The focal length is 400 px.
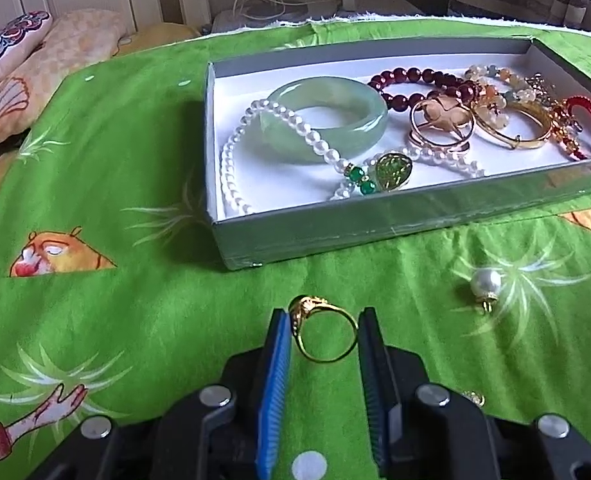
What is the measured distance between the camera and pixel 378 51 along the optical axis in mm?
282

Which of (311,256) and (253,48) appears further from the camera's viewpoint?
(253,48)

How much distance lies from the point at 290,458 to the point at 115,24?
1.033 m

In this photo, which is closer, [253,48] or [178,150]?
[178,150]

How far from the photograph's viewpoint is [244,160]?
228 mm

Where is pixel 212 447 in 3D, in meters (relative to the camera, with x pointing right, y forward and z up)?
(-0.016, 0.066, -0.039)

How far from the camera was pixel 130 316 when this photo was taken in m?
0.168

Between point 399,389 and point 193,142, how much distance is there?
0.709ft

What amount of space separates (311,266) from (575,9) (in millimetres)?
692

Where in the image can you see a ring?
(325, 330)

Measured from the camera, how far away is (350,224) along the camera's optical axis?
0.556ft

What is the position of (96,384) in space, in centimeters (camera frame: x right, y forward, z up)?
(-8.6, 14.7, -6.2)

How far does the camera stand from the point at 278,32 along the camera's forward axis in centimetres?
37.4

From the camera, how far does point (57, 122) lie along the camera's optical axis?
0.302 metres

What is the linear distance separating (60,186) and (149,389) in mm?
168

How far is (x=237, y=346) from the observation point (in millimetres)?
157

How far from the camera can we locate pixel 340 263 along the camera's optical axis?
0.587 ft
